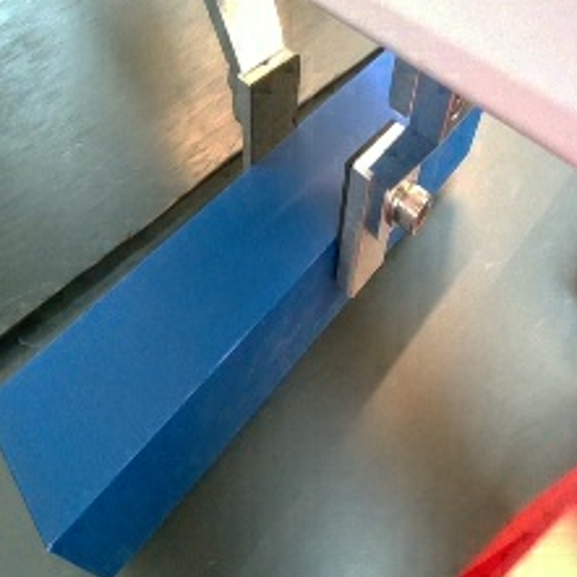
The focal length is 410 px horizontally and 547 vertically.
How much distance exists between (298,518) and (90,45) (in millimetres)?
166

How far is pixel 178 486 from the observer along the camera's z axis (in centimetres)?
13.2

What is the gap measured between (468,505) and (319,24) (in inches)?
7.72

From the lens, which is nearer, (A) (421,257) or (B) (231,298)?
(B) (231,298)

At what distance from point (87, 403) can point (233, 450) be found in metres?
0.05

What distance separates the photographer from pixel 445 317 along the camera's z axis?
0.17 metres

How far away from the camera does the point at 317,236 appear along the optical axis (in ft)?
0.47

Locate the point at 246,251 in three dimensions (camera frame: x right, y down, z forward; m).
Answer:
(-0.014, -0.009, 0.138)

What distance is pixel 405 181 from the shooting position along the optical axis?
126mm

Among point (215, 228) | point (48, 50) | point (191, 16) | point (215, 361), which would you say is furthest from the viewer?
point (191, 16)

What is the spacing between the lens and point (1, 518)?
13.4cm

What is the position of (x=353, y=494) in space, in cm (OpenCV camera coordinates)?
(2.2, 5.3, 13.9)

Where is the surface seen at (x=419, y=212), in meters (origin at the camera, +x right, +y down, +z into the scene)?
(0.041, -0.018, 0.128)

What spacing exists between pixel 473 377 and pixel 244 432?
0.298 ft

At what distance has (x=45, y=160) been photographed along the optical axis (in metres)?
0.17

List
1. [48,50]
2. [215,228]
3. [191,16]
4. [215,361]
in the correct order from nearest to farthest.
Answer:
[215,361] < [215,228] < [48,50] < [191,16]

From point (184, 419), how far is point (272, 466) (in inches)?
1.62

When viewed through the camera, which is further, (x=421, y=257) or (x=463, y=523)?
(x=421, y=257)

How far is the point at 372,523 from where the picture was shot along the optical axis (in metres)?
0.14

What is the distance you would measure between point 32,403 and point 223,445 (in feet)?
0.20

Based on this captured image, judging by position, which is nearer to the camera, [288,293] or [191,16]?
[288,293]

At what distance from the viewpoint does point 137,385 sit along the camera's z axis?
0.377 ft

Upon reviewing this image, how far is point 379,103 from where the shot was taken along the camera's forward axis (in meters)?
0.18
